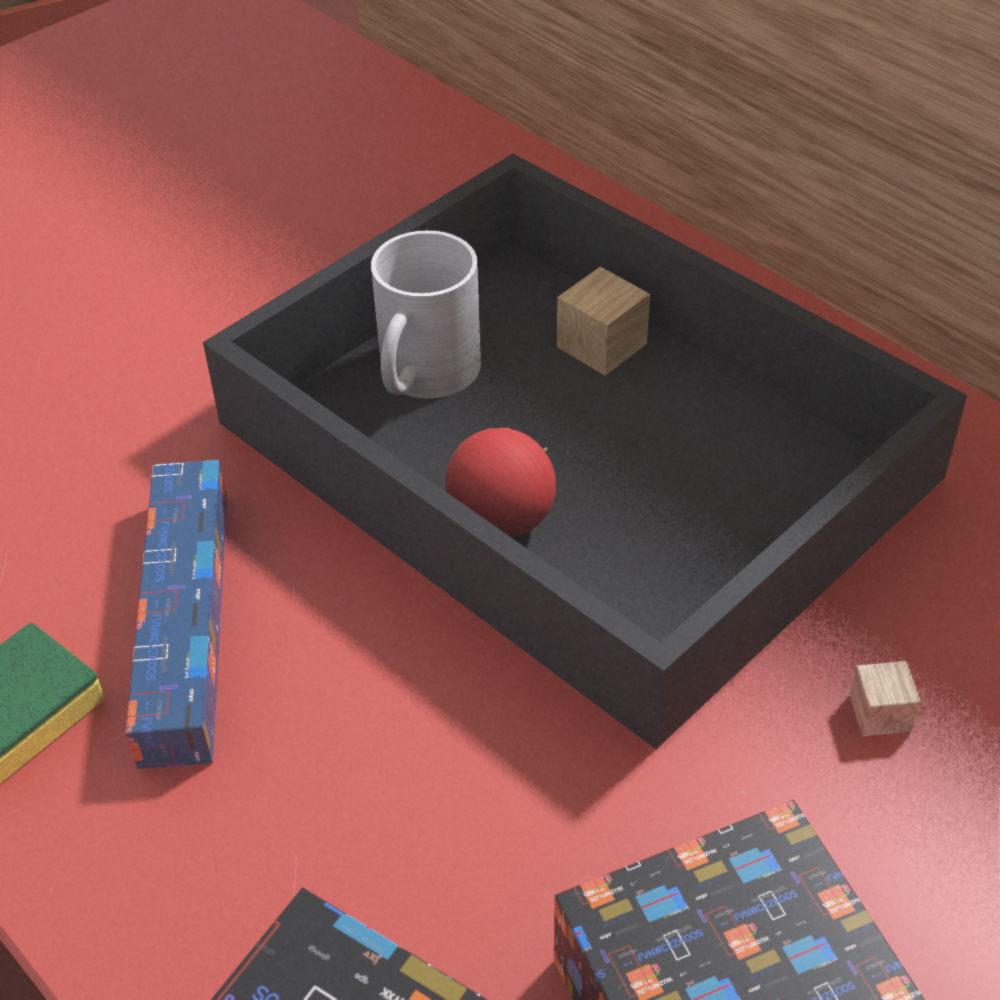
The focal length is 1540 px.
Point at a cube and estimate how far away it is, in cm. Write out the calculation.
Location: (602, 320)
Opposite edges: (578, 359), (625, 281)
Span in the image = √((625 − 578)² + (359 − 281)²) = 91 px
True span ≈ 6.5 cm
Distance = focal length × true span ÷ span in the image = 1540 × 6.5 ÷ 91 = 110.0 cm
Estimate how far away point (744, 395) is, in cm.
108.6
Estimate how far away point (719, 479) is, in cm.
103.0
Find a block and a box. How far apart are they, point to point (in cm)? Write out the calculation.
Block: at (884, 698), depth ≈ 87.1 cm
Box: at (179, 618), depth ≈ 91.2 cm
Offset across the image ≈ 41.0 cm
Depth offset = 91.2 − 87.1 = 4.1 cm
Total distance = √(offset across the image² + depth offset²) = √(41.0² + 4.1²) = 41.2 cm
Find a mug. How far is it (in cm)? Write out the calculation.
Location: (427, 322)
Opposite edges: (422, 231), (431, 397)
Span in the image = √((431 − 422)² + (397 − 231)²) = 166 px
True span ≈ 11.6 cm
Distance = focal length × true span ÷ span in the image = 1540 × 11.6 ÷ 166 = 107.6 cm
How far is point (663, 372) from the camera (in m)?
1.104
